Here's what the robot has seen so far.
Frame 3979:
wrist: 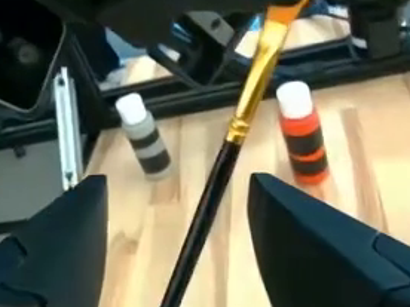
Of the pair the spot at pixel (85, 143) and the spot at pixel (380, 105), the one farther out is the spot at pixel (85, 143).
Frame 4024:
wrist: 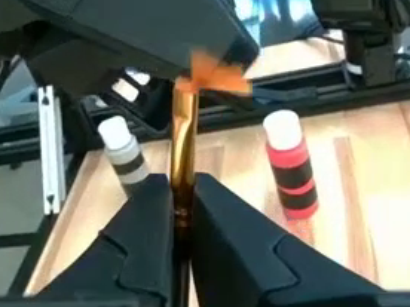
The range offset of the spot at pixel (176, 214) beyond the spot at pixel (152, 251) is 2.5 centimeters.
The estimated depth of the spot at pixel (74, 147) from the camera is 60.7 centimeters.
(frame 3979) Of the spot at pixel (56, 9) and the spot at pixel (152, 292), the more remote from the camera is the spot at pixel (152, 292).
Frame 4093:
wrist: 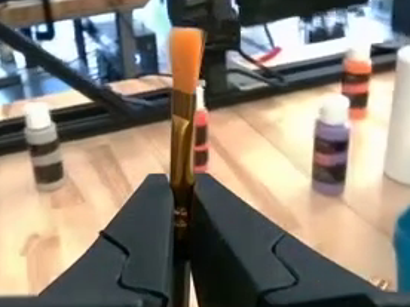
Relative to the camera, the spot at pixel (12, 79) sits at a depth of 279.3 centimeters.
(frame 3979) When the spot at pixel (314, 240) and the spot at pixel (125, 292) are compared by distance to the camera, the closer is the spot at pixel (314, 240).
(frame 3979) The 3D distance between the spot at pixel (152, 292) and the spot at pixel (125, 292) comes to 2.6 centimeters.
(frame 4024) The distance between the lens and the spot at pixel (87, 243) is 49.3 centimeters.
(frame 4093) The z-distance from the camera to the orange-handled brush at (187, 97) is 9.5 centimeters.
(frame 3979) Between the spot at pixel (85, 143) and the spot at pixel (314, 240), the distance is 56.9 centimeters.
